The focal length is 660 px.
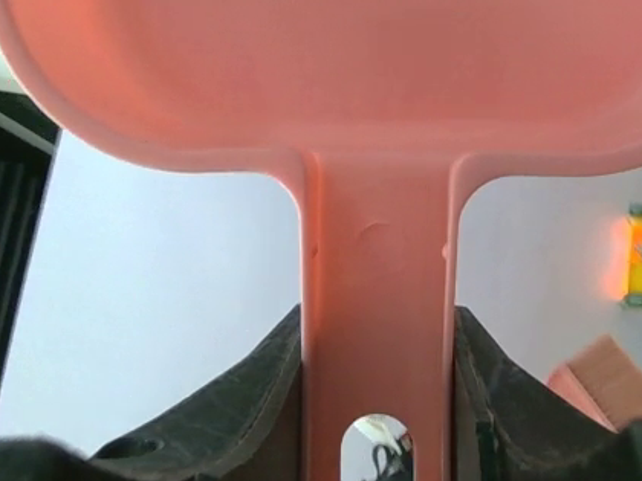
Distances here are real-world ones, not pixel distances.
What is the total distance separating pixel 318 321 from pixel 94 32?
0.071 metres

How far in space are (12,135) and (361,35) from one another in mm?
3310

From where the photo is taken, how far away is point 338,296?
112mm

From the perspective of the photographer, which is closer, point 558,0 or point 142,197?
point 558,0

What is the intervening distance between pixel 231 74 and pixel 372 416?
0.240 feet

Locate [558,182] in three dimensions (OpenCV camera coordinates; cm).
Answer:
(36.8, -9.0, 98.1)

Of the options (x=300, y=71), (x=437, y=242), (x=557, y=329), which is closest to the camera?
(x=437, y=242)

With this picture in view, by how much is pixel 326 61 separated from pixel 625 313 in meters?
0.950

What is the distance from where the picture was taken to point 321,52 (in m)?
0.133

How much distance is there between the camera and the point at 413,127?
11.5 cm

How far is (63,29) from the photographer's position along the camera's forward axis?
0.124 metres

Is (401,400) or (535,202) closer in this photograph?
(401,400)

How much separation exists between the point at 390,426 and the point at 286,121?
6.4cm

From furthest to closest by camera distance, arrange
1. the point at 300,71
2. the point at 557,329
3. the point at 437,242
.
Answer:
the point at 557,329 → the point at 300,71 → the point at 437,242

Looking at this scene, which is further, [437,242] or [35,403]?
[35,403]

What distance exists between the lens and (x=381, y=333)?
11.2 centimetres

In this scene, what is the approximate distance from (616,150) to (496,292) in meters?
0.901

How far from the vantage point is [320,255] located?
0.368 feet

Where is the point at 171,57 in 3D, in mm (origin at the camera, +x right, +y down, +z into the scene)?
(-30, -38, 137)

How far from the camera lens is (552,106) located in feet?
0.421

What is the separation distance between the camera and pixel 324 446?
11.4 centimetres

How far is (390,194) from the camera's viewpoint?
0.360ft

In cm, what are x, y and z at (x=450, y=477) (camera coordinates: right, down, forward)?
(2.2, 4.0, 11.1)
